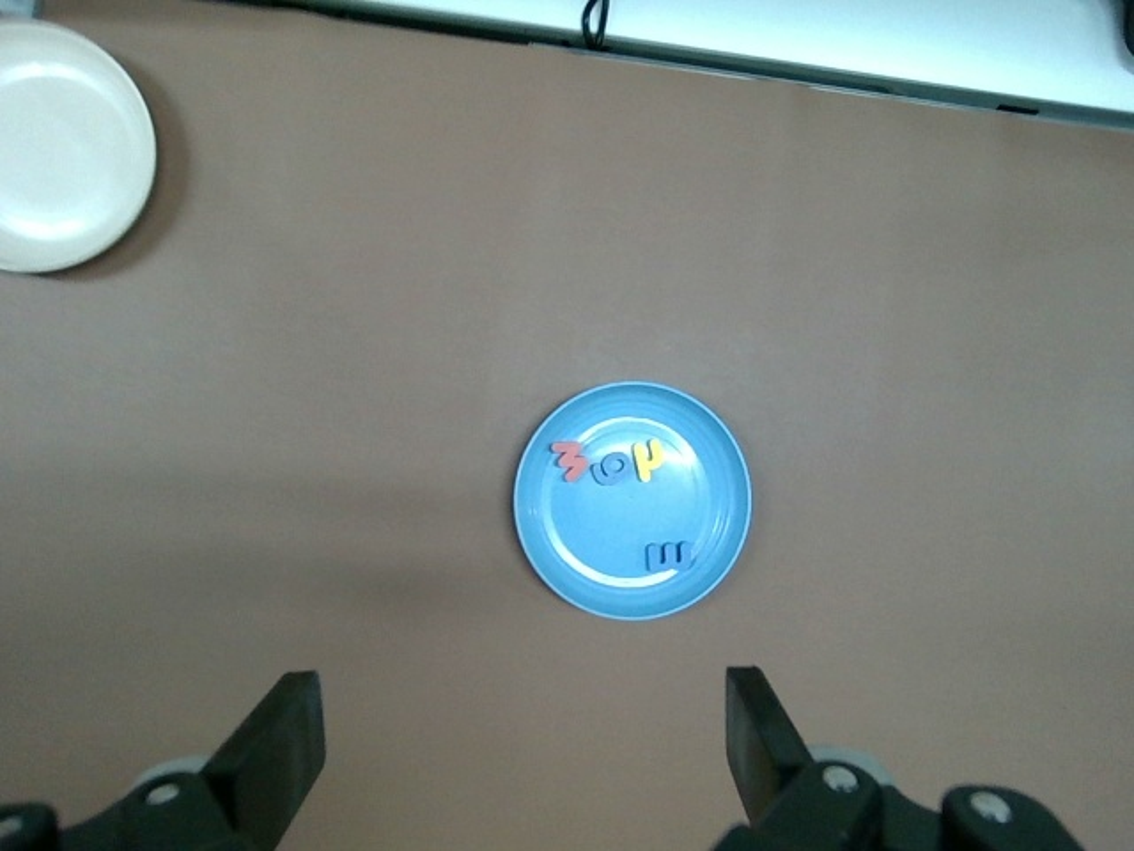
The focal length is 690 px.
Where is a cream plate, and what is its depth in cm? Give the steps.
Location: (62, 148)
Edge pixels: (78, 34), (78, 265)
Span in pixels = 265 - 34 = 231 px
Actual span ≈ 18.6 cm
Distance from the camera = focal length · actual span / span in pixels = 690 · 18.6 / 231 = 55.6 cm
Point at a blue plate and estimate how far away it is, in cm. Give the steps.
Location: (585, 541)
Edge pixels: (512, 500), (752, 500)
Span in pixels = 752 - 512 = 240 px
Actual span ≈ 19.8 cm
Distance from the camera = focal length · actual span / span in pixels = 690 · 19.8 / 240 = 56.9 cm
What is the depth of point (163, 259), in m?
0.572
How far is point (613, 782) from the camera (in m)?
0.585
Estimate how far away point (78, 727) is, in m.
0.564
